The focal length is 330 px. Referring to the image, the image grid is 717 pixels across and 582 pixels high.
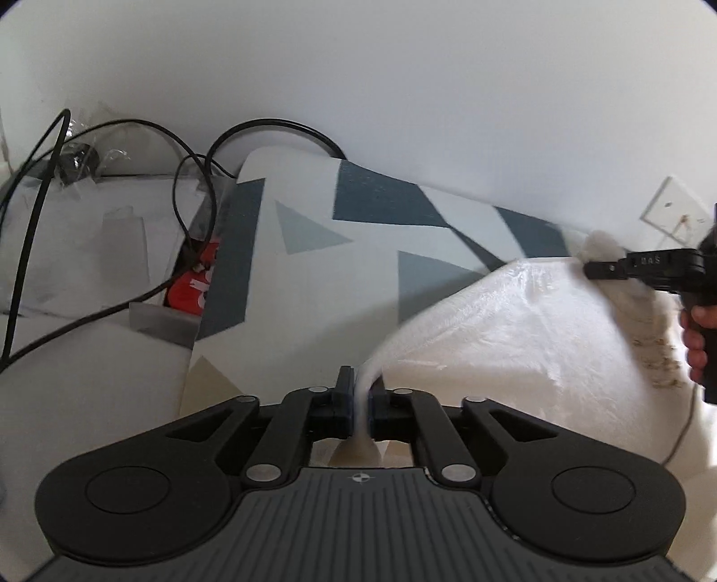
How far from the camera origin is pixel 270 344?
190mm

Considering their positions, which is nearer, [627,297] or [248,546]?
[248,546]

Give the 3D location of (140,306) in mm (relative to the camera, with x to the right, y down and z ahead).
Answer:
(-125, 3, 166)

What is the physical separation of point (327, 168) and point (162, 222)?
0.497 ft

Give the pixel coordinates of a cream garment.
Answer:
[529, 340]

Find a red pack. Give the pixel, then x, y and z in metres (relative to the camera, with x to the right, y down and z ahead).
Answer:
(193, 287), at (-0.109, -0.010, 0.204)

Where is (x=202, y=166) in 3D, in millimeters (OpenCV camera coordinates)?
(-139, -120, 260)

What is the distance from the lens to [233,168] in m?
0.280

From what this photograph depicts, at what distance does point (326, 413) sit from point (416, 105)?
27.9 cm

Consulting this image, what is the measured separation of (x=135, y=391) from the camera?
0.452ft

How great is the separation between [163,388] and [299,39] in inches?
10.61

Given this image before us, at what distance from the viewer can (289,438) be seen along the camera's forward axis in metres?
0.076

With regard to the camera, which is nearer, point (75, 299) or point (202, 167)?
point (75, 299)

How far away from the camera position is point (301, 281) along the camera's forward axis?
223 mm

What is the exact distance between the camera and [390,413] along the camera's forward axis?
103 millimetres

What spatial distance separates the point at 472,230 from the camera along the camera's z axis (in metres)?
0.304

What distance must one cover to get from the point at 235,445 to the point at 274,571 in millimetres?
43

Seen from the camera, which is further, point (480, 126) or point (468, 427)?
point (480, 126)

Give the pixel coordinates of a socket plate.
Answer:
(677, 211)

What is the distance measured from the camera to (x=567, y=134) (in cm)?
28.9
